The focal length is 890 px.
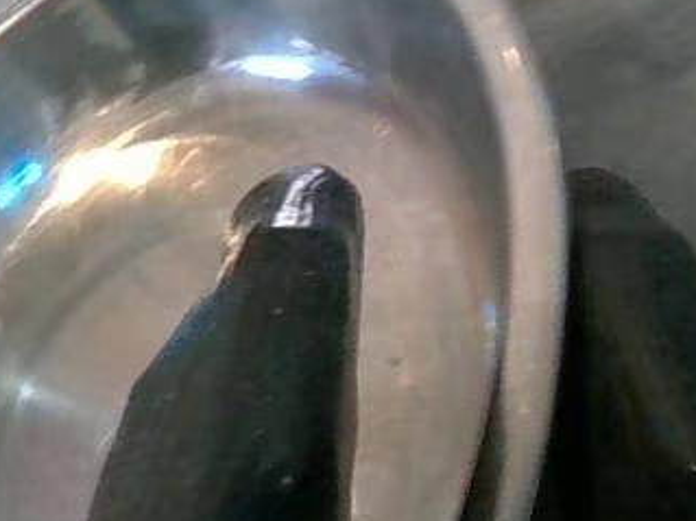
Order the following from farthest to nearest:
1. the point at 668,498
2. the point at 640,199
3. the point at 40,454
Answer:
the point at 40,454 > the point at 640,199 > the point at 668,498

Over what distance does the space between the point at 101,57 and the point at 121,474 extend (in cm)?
13.1

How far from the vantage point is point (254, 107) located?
6.65 inches

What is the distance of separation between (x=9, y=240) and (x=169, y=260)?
0.043 m

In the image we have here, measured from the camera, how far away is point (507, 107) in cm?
9.1

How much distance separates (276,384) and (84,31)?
0.429 feet

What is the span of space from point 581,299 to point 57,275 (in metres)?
0.135

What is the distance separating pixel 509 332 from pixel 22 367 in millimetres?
133

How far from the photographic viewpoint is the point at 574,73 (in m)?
0.114

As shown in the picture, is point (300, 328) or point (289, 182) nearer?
point (300, 328)

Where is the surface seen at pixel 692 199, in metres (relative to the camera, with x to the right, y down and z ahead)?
(0.039, -0.007, 0.097)

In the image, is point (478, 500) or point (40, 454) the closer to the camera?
point (478, 500)

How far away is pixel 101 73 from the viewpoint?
7.14 inches

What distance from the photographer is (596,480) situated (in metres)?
0.069

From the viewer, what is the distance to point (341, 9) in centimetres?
14.0

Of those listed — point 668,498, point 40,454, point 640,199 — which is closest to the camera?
point 668,498

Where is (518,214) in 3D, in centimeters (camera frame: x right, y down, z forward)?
(1.6, -0.4, 8.0)

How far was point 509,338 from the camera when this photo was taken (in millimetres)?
72

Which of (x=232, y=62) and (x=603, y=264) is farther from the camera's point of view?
(x=232, y=62)

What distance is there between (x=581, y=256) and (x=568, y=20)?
0.052 meters

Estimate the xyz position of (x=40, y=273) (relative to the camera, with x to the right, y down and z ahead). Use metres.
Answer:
(-0.063, 0.002, 0.186)

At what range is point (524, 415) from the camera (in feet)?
0.227

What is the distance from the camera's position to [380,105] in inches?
5.69
